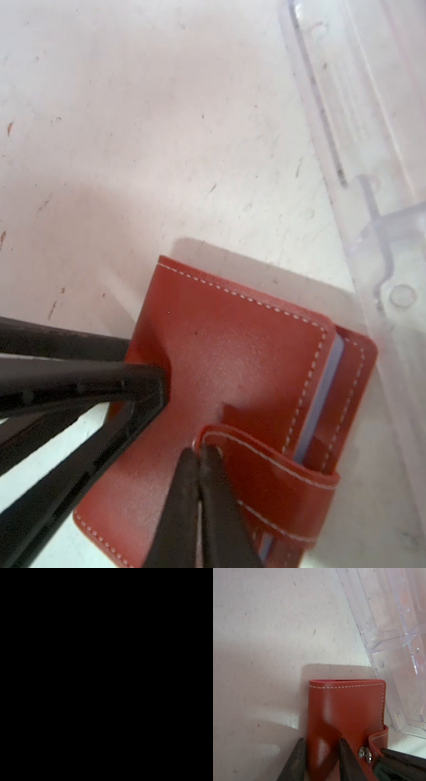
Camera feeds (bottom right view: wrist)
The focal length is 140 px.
<question>closer one? the spot at pixel (253, 731) / the metal stud at (365, 754)
(A) the metal stud at (365, 754)
(B) the spot at pixel (253, 731)</question>
<answer>(B)</answer>
<question>In this picture, how far from the camera is the spot at pixel (242, 630)?
(A) 8 centimetres
(B) 3 centimetres
(C) 13 centimetres
(D) 4 centimetres</question>
<answer>(A)</answer>
<question>What's the depth of the spot at pixel (250, 736) in this frame?
(A) 15 centimetres
(B) 27 centimetres
(C) 8 centimetres</question>
<answer>(C)</answer>
<question>Distance, the metal stud at (365, 754) to the spot at pixel (243, 645)?
(A) 2 centimetres
(B) 4 centimetres
(C) 11 centimetres
(D) 6 centimetres</question>
<answer>(C)</answer>
<question>Camera-to-spot at pixel (239, 640) range?
(A) 8 centimetres
(B) 4 centimetres</question>
<answer>(A)</answer>
<question>Is the spot at pixel (266, 724) at less than 10 centimetres from the camera?
(A) Yes
(B) No</question>
<answer>(A)</answer>
<question>need distance the spot at pixel (307, 615) to the spot at pixel (253, 731)
(A) 8 centimetres
(B) 30 centimetres
(C) 15 centimetres</question>
<answer>(A)</answer>
<question>The spot at pixel (307, 615) is how far from the camera?
(A) 9 centimetres
(B) 6 centimetres
(C) 14 centimetres
(D) 22 centimetres</question>
<answer>(A)</answer>
